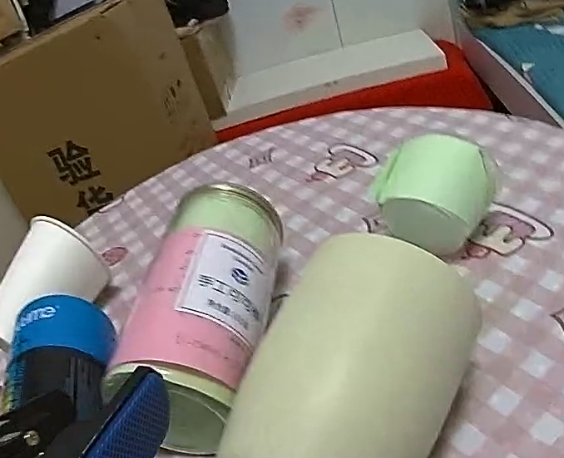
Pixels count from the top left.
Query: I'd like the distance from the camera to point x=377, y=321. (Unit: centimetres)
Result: ~16.7 cm
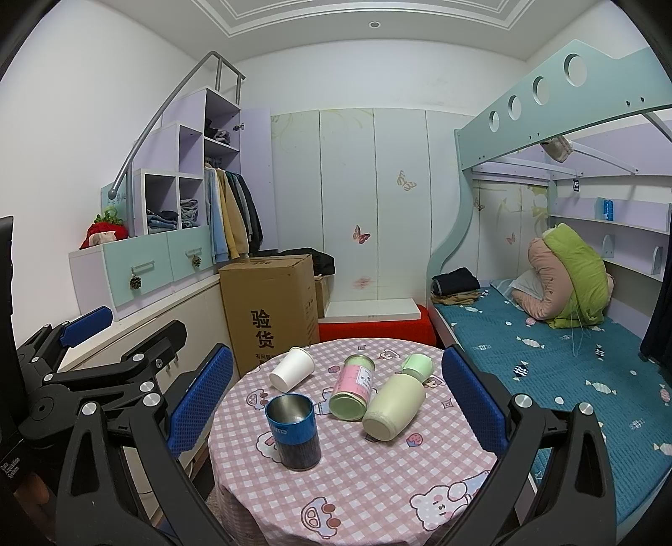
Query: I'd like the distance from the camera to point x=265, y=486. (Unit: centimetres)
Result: ~26.4 cm
